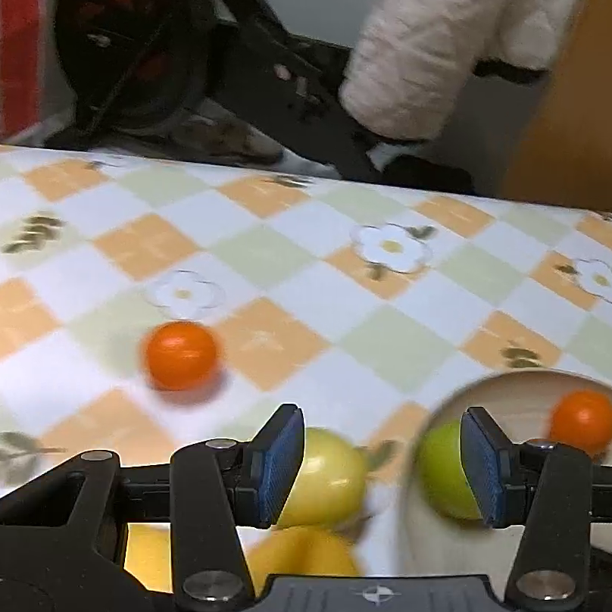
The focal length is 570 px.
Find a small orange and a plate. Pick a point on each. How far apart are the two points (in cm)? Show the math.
Small orange: pixel (179, 352), depth ≈ 25.8 cm
Plate: pixel (432, 543), depth ≈ 23.8 cm
Offset across the image ≈ 14.6 cm
Depth offset = 25.8 - 23.8 = 2.0 cm
Total distance = √(offset across the image² + depth offset²) = √(14.6² + 2.0²) = 14.7 cm
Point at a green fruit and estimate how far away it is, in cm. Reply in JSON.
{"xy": [440, 472], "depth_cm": 23.8}
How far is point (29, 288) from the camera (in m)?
0.29
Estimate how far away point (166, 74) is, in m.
1.07
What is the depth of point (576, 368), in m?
0.35
